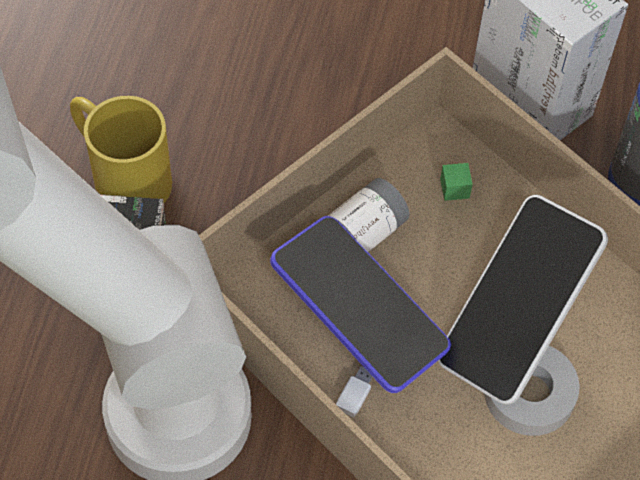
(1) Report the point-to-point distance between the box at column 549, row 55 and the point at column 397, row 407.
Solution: About 306 mm.
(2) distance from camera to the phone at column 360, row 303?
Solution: Around 1115 mm.
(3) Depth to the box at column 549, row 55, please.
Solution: The camera is 1153 mm from the box at column 549, row 55.
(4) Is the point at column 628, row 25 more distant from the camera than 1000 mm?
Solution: Yes
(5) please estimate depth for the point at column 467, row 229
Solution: It's about 1208 mm away.
